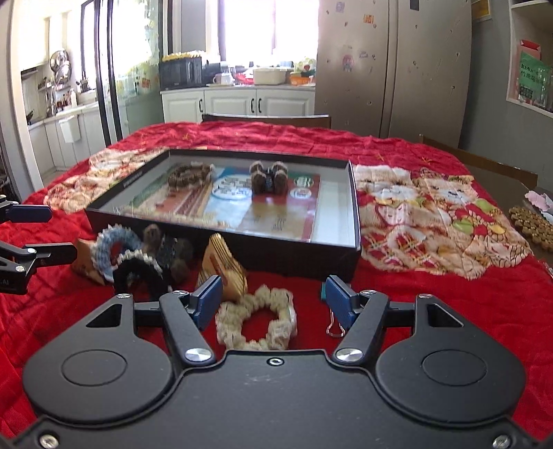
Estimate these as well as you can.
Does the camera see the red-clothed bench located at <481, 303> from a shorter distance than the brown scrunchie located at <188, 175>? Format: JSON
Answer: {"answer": true}
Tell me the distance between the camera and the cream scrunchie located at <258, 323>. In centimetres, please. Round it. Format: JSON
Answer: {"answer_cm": 19}
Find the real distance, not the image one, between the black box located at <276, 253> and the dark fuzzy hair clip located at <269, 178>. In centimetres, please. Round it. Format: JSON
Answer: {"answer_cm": 15}
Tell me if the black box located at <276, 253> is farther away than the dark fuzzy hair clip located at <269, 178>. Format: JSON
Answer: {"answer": false}
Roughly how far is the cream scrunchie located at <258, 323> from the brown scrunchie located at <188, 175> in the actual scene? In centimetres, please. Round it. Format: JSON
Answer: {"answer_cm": 27}
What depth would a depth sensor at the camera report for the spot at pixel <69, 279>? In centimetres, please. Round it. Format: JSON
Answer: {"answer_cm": 21}
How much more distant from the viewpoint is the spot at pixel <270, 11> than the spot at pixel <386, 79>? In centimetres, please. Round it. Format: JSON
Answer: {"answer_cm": 57}
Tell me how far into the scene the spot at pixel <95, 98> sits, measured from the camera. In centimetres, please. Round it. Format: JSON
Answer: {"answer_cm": 246}
